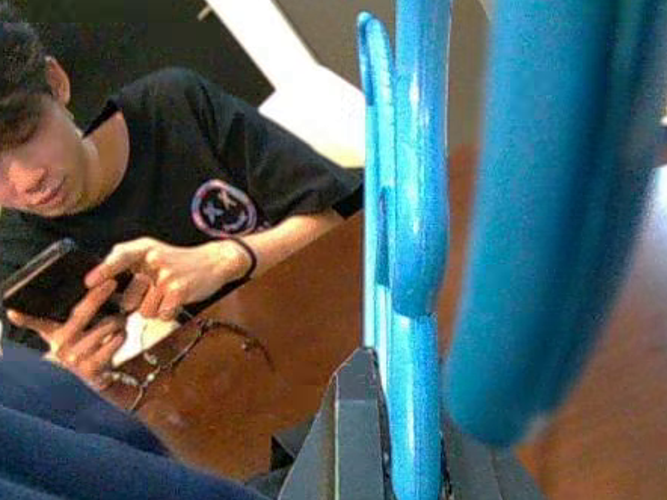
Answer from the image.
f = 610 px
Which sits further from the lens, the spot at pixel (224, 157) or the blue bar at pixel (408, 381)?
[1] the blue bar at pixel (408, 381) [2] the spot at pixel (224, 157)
2
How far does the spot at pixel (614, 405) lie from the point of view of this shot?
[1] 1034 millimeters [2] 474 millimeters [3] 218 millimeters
3
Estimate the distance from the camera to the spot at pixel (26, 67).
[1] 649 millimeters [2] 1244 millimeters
1
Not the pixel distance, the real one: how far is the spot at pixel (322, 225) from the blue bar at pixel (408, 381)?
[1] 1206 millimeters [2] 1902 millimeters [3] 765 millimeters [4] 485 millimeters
3
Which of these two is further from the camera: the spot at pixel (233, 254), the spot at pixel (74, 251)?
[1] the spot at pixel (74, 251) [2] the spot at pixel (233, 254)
2
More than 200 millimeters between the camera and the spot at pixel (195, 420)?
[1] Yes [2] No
1
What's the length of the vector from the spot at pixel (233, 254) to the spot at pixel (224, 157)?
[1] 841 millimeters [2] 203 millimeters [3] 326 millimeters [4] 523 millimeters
2
